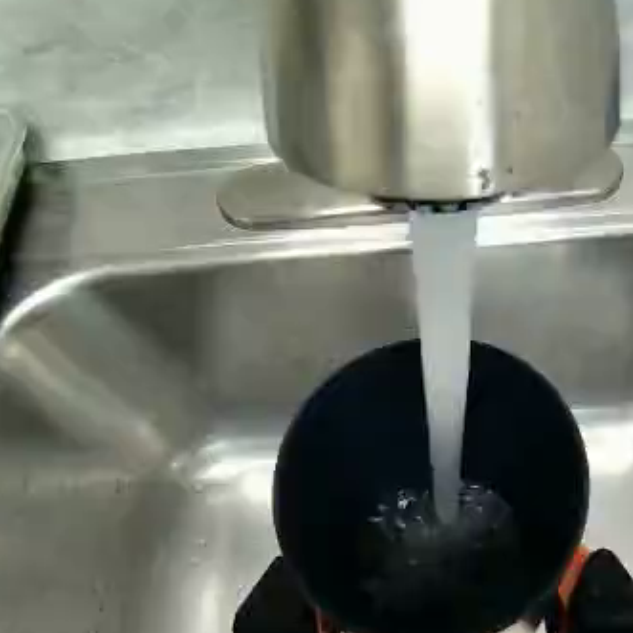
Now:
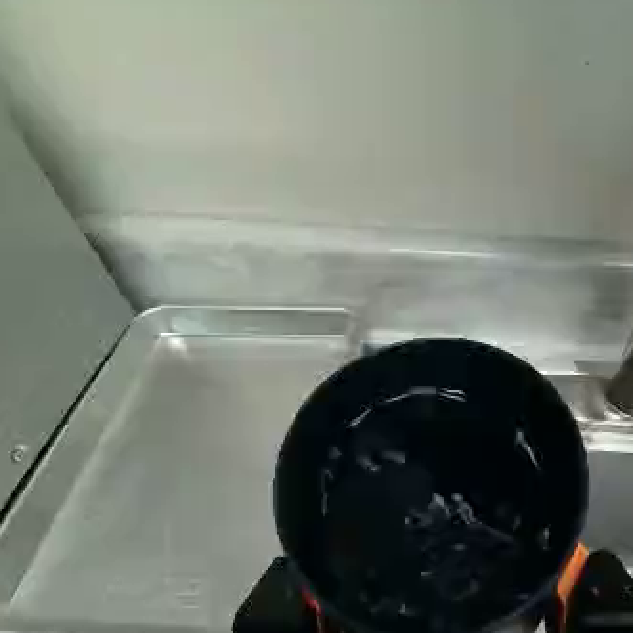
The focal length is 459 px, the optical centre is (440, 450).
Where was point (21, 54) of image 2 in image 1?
out of view
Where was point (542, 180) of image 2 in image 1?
out of view
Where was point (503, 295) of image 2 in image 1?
[208, 38]
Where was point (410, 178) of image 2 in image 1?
out of view
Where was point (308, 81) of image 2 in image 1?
out of view
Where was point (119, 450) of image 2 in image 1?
out of view
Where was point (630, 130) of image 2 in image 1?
out of view
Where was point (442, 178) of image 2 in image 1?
out of view
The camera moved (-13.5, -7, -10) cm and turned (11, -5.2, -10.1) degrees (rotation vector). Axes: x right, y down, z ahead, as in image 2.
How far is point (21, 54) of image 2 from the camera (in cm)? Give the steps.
Match in image 1: out of view, so can't triangulate
Depth ~ 33.0 cm
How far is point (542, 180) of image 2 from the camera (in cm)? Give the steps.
Match in image 1: out of view, so can't triangulate
Depth ~ 37.5 cm
